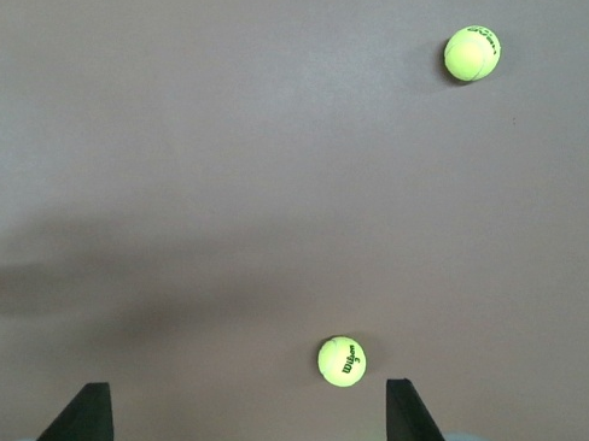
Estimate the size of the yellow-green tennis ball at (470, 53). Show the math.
True span ≈ 6.6 cm
Edges: (444, 53), (500, 53)
Apparent span = 500 - 444 = 56 px
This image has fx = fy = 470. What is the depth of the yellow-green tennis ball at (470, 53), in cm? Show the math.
Distance from the camera = focal length · true span / apparent span = 470 · 6.6 / 56 = 55.4 cm
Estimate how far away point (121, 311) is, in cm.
69.6
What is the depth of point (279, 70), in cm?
63.1
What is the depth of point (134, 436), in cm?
73.0
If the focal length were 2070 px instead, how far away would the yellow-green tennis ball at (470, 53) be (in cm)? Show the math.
Distance from the camera = focal length · true span / apparent span = 2070 · 6.6 / 56 = 244.0 cm
